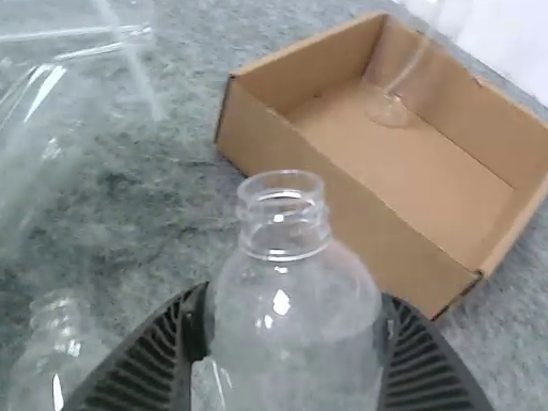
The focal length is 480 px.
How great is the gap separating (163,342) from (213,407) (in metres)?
0.098

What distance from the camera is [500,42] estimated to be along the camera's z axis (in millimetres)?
434

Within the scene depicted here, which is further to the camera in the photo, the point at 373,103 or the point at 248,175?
the point at 373,103

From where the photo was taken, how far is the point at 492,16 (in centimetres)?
42.8

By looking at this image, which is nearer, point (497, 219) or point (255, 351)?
point (255, 351)

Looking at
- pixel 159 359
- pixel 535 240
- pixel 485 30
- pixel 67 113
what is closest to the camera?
pixel 159 359

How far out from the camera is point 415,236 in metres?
0.212

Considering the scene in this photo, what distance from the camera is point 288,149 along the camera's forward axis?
0.786 ft

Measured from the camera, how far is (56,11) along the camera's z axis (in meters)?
0.325

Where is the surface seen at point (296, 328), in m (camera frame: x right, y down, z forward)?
(0.005, 0.027, 0.107)

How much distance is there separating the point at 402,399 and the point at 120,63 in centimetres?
28.1

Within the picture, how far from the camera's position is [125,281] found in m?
0.218

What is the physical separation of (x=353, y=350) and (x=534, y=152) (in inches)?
10.49

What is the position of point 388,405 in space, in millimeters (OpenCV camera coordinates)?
(20, 36, 86)

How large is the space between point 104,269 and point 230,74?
0.366ft

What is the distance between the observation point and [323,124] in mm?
322

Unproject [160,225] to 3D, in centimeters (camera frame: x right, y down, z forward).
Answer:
(-5.6, 1.0, 24.0)

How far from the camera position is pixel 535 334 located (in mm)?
262

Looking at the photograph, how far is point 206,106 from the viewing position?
30.5 centimetres

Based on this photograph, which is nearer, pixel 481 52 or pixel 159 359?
pixel 159 359

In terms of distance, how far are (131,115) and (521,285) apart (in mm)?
250

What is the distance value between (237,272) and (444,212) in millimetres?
218

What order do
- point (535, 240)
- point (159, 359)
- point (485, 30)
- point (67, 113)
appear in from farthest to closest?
1. point (485, 30)
2. point (535, 240)
3. point (67, 113)
4. point (159, 359)
